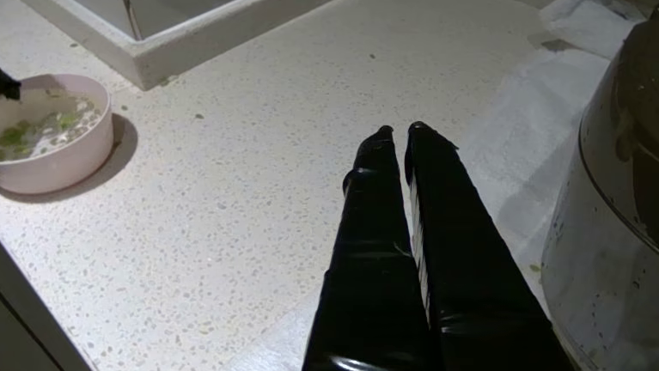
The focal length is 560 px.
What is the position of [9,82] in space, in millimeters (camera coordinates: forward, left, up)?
(483, 269, 87)

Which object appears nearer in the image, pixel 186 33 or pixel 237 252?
pixel 237 252

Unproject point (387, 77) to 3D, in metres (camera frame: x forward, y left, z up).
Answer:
(0.557, -0.060, 0.109)

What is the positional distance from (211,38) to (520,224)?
14.71 inches

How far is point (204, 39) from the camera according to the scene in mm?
586

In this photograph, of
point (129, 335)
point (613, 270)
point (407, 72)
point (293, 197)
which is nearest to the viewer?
point (613, 270)

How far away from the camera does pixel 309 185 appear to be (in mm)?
455

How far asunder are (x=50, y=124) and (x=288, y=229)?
0.260 metres

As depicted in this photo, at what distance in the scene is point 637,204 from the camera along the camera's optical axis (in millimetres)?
202

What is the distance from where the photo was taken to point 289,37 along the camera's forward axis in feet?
2.053

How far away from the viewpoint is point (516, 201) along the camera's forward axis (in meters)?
0.424

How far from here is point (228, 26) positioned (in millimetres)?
599

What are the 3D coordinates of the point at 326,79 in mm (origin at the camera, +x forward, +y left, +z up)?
(563, 1, 108)

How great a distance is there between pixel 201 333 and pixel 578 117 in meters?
0.361

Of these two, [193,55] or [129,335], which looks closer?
[129,335]

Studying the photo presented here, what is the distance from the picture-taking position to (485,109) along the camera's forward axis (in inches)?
20.10

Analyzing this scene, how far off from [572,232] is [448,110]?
272mm

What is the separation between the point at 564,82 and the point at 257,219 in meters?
0.317

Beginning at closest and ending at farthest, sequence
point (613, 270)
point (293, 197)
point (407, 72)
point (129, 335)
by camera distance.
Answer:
point (613, 270)
point (129, 335)
point (293, 197)
point (407, 72)

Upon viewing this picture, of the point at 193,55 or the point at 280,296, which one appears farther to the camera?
the point at 193,55

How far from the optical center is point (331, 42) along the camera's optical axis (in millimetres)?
612

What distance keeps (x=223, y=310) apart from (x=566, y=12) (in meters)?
0.439

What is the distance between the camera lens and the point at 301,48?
0.607 metres
